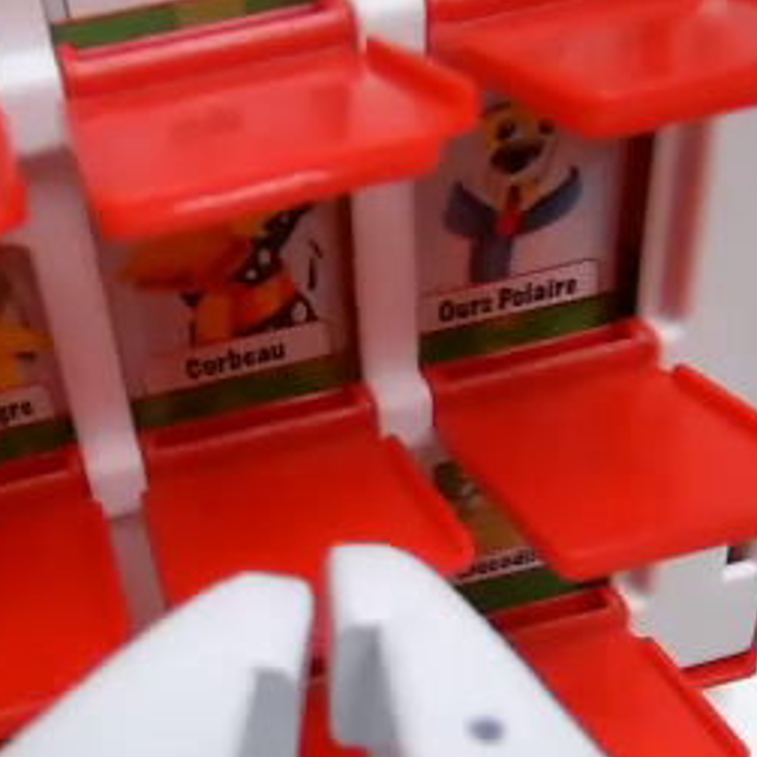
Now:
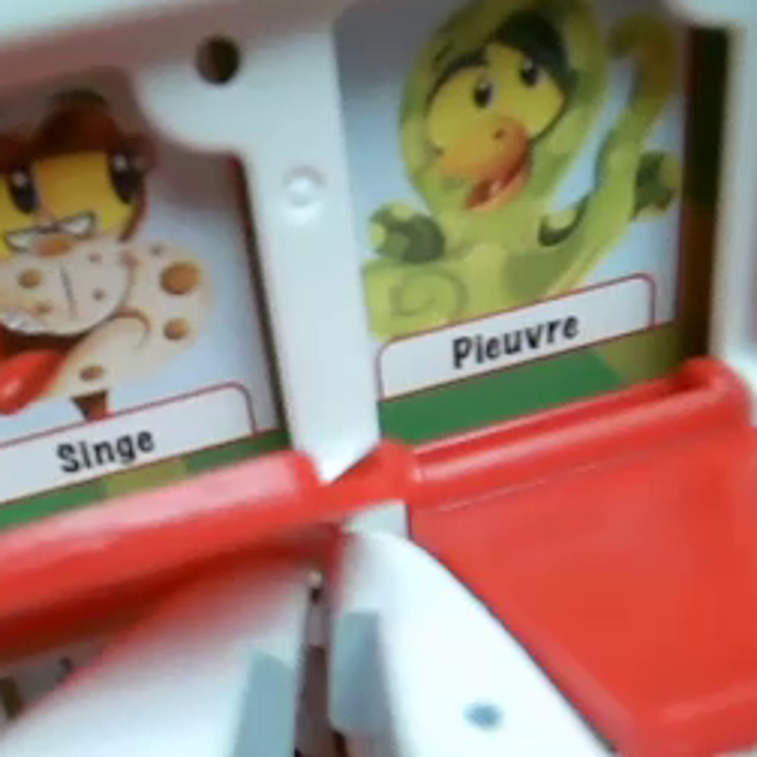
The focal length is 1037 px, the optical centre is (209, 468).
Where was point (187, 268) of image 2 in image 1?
out of view
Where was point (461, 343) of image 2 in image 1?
out of view
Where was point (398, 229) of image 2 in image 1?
out of view
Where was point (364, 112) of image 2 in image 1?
out of view
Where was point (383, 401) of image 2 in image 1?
out of view
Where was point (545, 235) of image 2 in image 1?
out of view
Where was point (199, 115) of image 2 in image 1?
out of view
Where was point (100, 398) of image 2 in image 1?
out of view
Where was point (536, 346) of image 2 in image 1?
out of view
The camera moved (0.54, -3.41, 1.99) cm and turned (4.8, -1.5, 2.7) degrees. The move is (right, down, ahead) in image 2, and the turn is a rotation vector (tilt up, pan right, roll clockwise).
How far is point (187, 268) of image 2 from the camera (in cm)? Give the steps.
Match in image 1: out of view, so can't triangulate
Depth by eye ~ 6.9 cm
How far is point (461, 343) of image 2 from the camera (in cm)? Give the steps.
Match in image 1: out of view, so can't triangulate
Depth by eye ~ 7.6 cm
